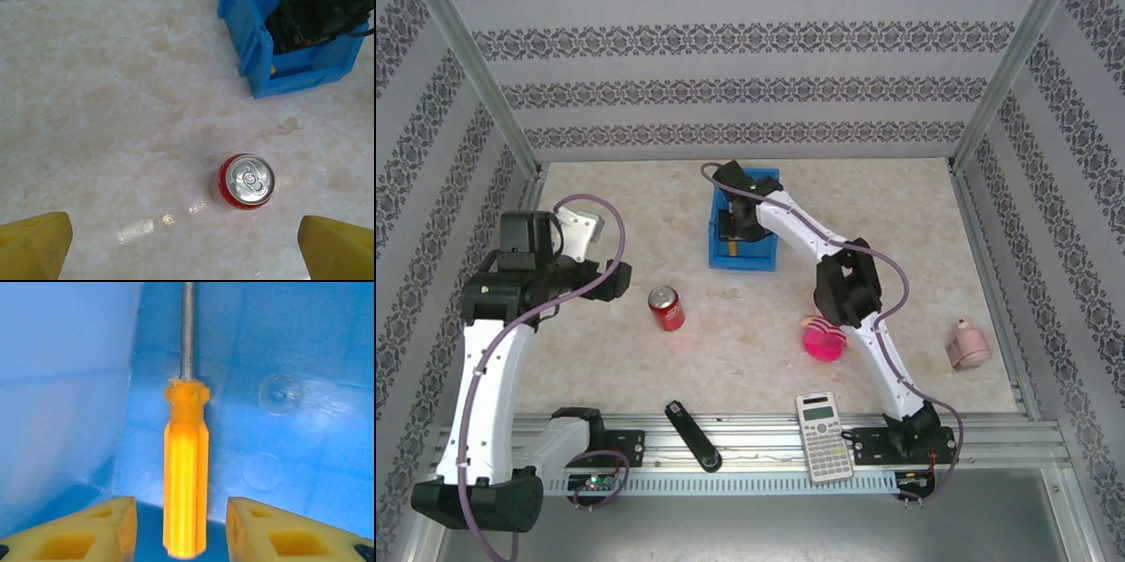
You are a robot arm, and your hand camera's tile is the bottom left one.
gripper-frame vertical shift to the bin @ (x=26, y=317) - 5.7 cm up.
lateral gap to the bin @ (x=26, y=317) - 3.5 cm to the left.
